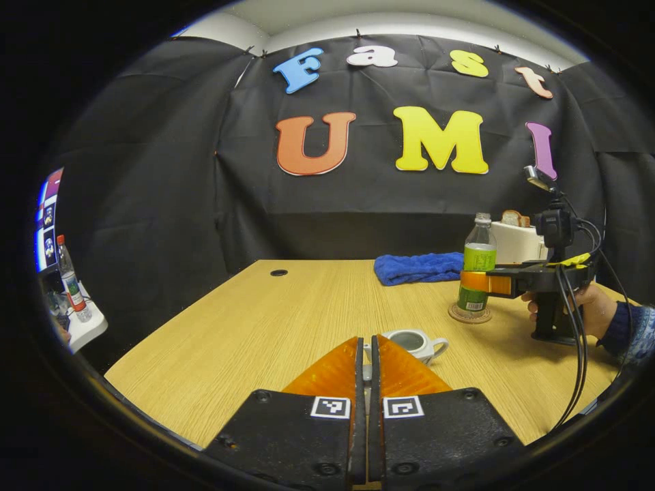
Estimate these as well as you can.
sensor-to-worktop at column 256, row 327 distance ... 13.7 inches
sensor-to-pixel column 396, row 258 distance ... 23.6 inches
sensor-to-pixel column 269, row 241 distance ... 32.3 inches
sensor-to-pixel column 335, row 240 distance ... 29.4 inches
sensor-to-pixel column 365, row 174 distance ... 27.2 inches
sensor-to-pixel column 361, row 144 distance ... 26.9 inches
